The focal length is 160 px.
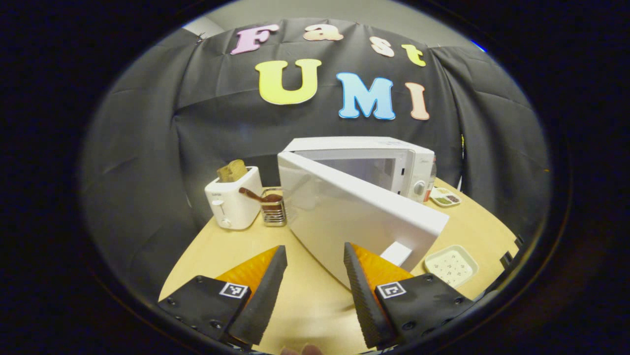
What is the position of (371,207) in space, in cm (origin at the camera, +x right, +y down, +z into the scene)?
(5.9, 3.2, 15.4)

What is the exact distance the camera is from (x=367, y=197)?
0.160 meters

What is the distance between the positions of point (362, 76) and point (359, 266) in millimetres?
1024

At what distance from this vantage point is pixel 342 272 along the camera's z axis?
0.247 meters

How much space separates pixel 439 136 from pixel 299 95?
103.7cm

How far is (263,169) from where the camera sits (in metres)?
0.817

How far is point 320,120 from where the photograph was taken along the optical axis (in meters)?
0.789

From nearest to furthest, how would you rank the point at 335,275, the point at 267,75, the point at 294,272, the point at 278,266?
the point at 278,266, the point at 335,275, the point at 294,272, the point at 267,75

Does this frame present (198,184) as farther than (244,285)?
Yes

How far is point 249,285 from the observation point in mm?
71

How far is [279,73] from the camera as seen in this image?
25.03 inches

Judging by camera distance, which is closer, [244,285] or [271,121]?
[244,285]

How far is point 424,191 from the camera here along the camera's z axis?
40.8 centimetres

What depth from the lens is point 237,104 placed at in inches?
25.75

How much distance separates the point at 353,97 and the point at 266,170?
2.242 feet

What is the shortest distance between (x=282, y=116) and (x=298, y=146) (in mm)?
430

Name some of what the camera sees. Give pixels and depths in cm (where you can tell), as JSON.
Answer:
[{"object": "white toaster", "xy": [231, 202], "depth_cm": 41.9}, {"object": "wire utensil rack", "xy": [273, 209]}]

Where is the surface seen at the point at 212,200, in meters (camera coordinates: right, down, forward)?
(-0.320, 0.072, 0.410)
